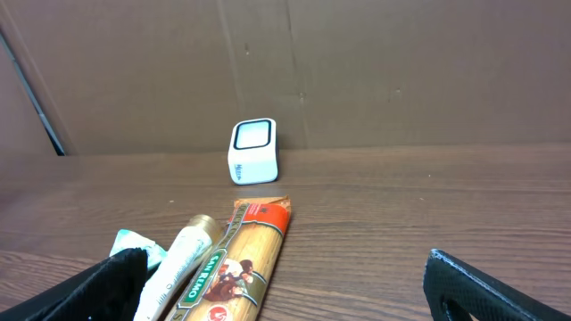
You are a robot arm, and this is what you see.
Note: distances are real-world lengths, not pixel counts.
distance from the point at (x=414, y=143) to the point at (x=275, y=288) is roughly 17 inches
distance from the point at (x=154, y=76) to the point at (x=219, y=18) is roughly 9 inches
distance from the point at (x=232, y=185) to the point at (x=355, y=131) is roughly 11 inches
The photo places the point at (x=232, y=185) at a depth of 22 inches.
